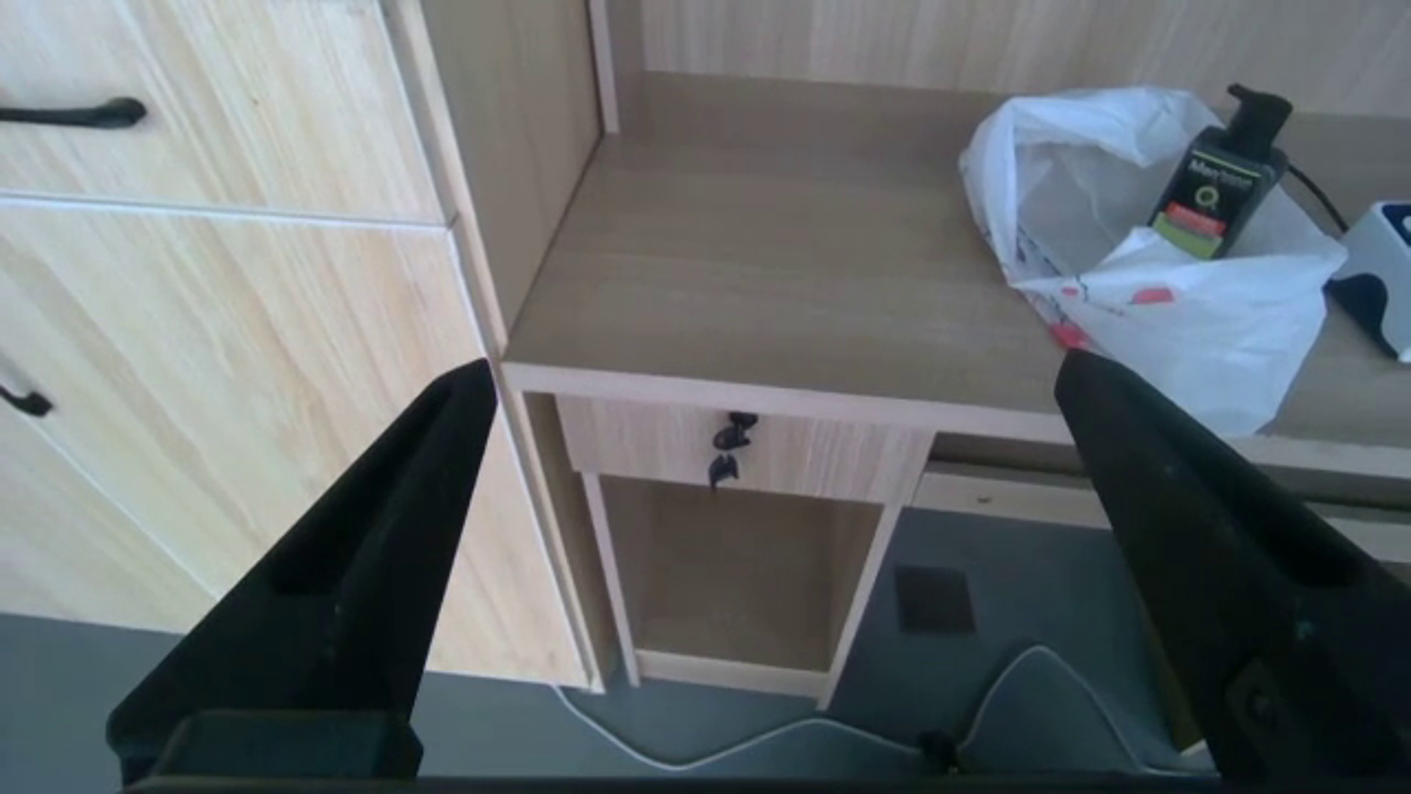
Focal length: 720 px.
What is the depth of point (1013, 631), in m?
1.120
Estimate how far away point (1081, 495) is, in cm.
57.5
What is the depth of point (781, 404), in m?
0.517
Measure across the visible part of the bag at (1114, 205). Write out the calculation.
Real span ≈ 28.1 cm
Edges: (1010, 99), (1290, 384)
Span in the image = √((1290 - 1010)² + (384 - 99)²) = 400 px
